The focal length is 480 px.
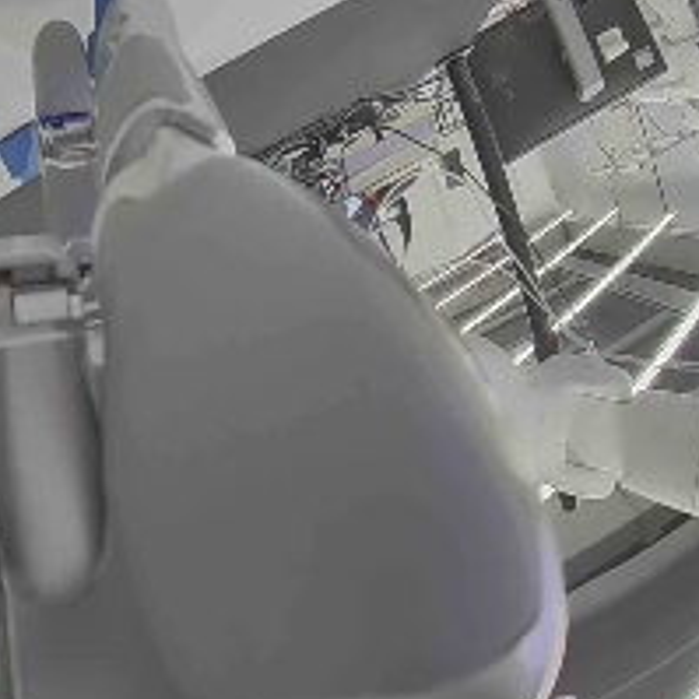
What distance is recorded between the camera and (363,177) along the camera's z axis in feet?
3.086

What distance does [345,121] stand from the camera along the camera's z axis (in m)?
0.606

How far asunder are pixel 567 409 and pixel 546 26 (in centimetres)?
110.9

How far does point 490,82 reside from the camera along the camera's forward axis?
4.066ft

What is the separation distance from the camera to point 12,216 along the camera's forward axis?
30.0 cm

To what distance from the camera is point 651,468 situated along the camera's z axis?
44.9 cm

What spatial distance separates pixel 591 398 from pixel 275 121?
1.292ft

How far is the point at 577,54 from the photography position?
1120 millimetres

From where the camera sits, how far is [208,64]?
22.2 cm

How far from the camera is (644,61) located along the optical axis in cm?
114.3

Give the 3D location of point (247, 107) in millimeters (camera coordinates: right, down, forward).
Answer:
(-80, -155, 352)

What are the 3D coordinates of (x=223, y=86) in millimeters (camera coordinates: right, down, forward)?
(-80, -135, 276)

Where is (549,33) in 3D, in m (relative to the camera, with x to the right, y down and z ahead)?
(0.610, -0.677, 1.182)

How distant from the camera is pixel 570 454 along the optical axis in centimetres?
46.6
